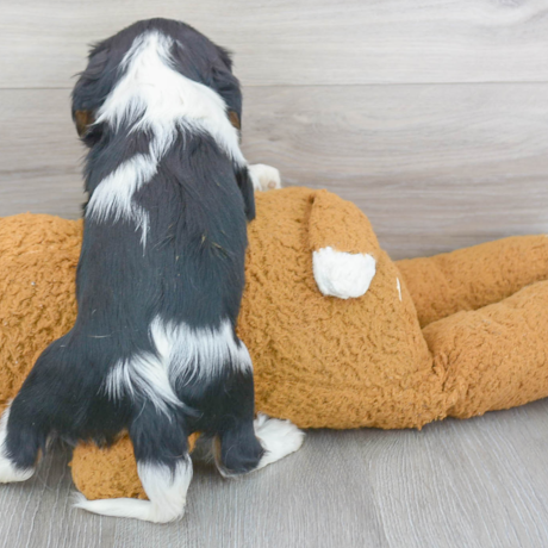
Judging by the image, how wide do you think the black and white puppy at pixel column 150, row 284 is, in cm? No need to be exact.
10 cm.
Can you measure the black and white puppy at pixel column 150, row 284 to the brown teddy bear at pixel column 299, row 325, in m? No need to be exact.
0.13 m.
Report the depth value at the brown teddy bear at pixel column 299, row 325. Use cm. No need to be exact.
75 cm.
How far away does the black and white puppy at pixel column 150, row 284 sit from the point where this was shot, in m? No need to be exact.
0.68 m.
